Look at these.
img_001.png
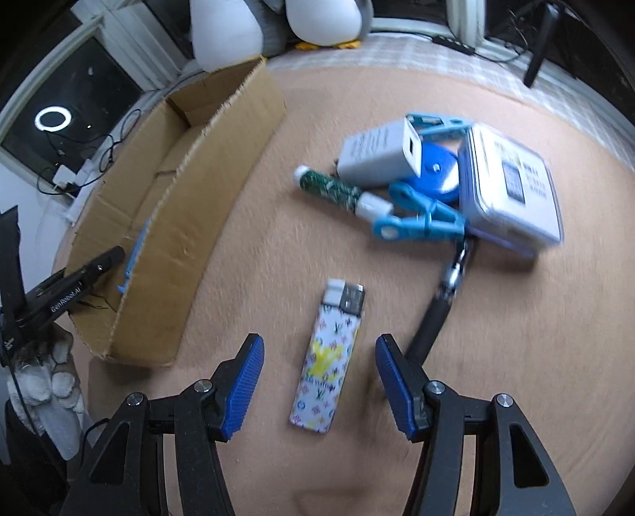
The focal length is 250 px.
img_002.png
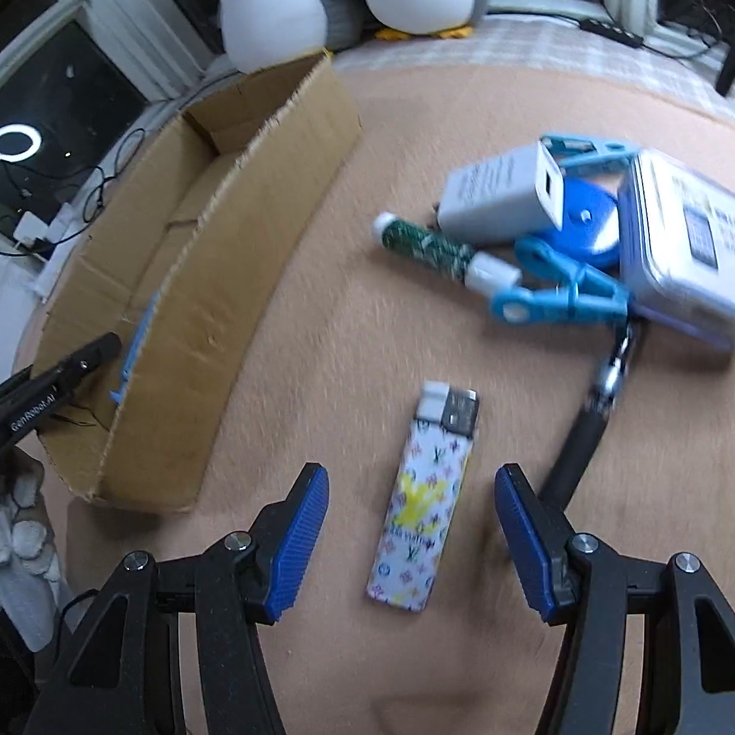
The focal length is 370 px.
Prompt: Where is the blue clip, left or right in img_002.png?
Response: right

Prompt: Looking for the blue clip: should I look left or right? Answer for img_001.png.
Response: right

